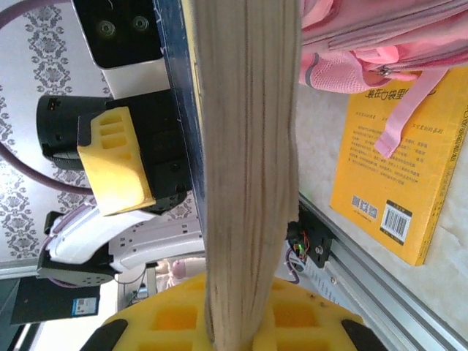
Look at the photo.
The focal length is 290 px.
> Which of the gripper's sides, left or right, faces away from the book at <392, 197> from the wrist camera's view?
left
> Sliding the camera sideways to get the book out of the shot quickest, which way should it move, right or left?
left
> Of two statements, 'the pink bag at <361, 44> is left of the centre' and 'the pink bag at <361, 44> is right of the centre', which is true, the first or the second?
the second
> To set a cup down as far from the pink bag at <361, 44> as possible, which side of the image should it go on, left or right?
left
